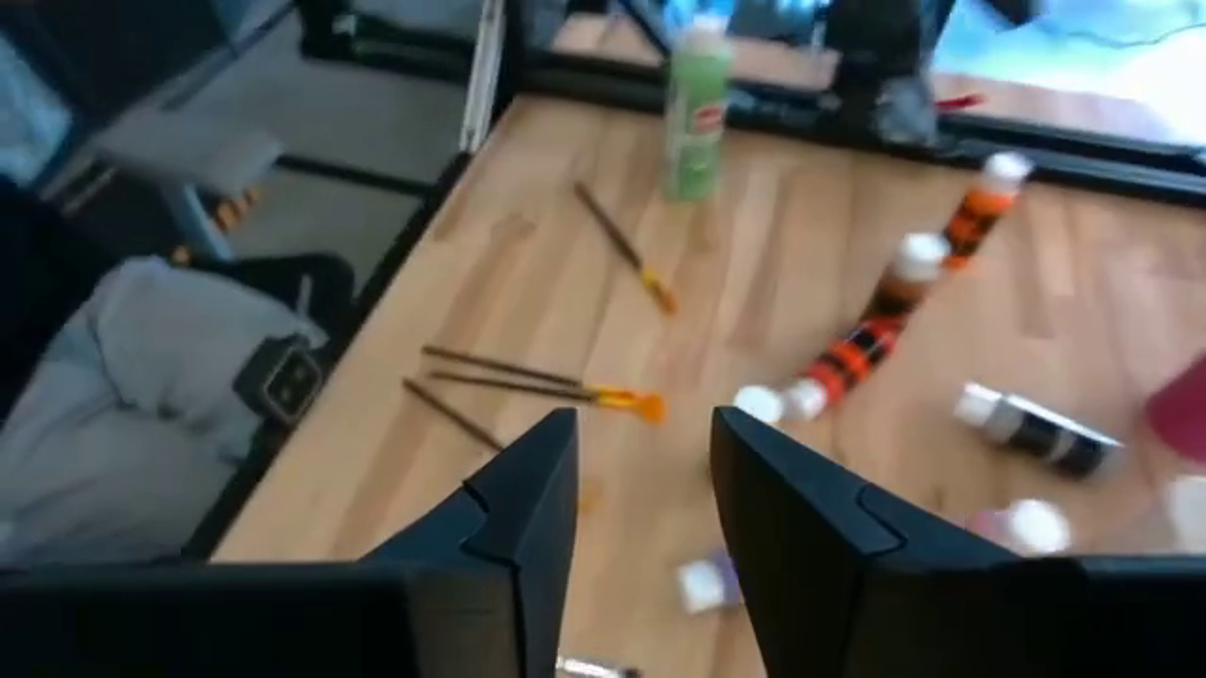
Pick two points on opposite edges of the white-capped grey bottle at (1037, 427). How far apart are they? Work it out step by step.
True size ~ 3.2 cm
Endpoints: (1027, 452), (1046, 409)
Size in the image = sqrt((1046 - 1027)**2 + (452 - 409)**2) = 47 px
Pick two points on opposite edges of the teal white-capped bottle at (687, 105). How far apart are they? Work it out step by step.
True size ~ 4.7 cm
Endpoints: (667, 104), (723, 108)
Size in the image = sqrt((723 - 667)**2 + (108 - 104)**2) = 56 px
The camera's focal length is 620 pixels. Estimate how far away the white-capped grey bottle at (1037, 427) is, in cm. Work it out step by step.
Distance = focal length * true size / size in the image = 620 * 3.2 / 47 = 42.2 cm
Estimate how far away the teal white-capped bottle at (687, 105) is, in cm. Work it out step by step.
Distance = focal length * true size / size in the image = 620 * 4.7 / 56 = 52.0 cm
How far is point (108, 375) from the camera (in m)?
0.615
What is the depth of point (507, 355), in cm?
48.1
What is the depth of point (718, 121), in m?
0.518
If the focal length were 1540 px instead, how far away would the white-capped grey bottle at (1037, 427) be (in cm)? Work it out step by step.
Distance = focal length * true size / size in the image = 1540 * 3.2 / 47 = 104.9 cm
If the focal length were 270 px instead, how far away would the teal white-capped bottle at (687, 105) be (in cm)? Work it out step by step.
Distance = focal length * true size / size in the image = 270 * 4.7 / 56 = 22.7 cm
